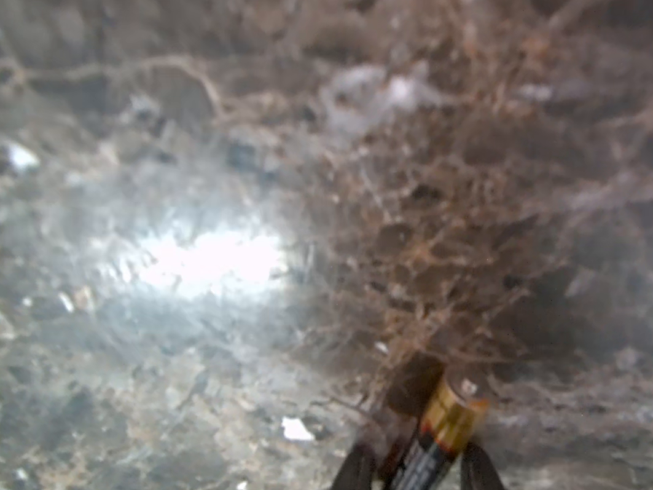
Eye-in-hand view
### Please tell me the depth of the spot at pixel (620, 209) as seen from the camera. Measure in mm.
59 mm

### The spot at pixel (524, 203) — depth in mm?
62 mm

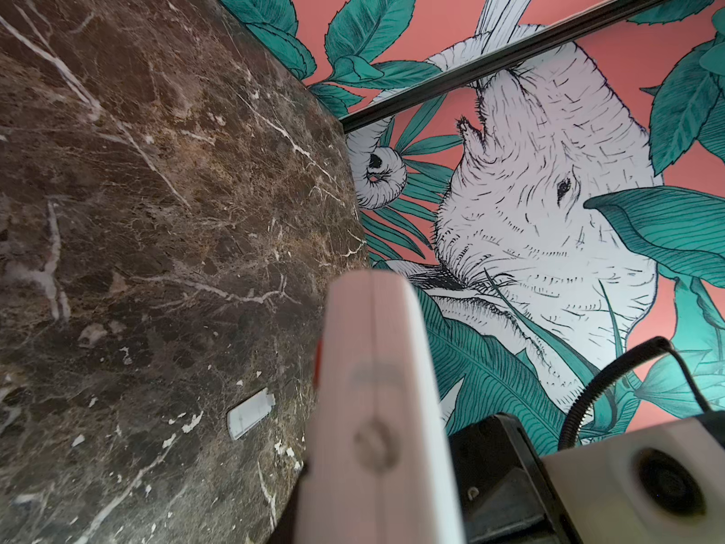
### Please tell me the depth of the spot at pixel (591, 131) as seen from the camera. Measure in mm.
665 mm

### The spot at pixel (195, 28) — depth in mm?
347 mm

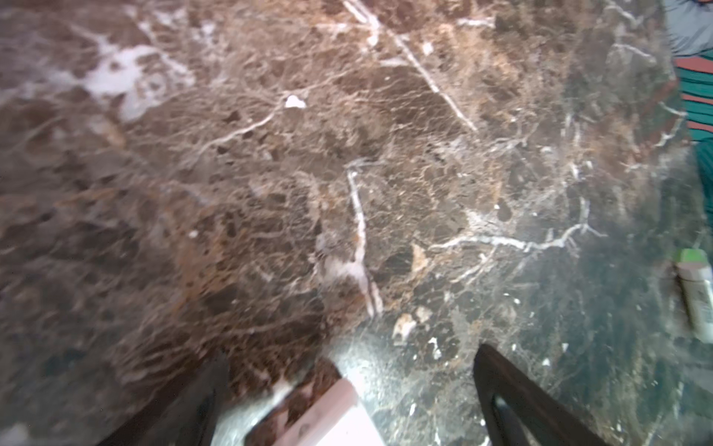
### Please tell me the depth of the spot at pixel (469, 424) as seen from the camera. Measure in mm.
150 mm

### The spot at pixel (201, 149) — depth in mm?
101 mm

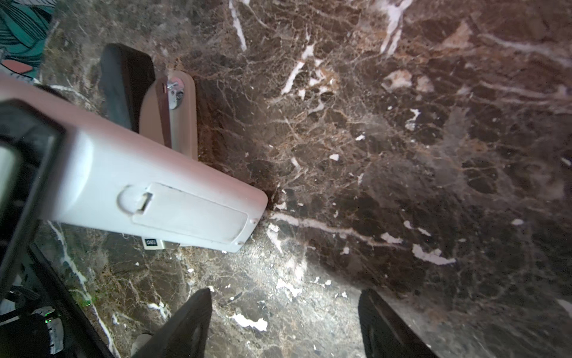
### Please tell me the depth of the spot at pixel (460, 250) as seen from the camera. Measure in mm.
112 mm

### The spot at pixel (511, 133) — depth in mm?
107 mm

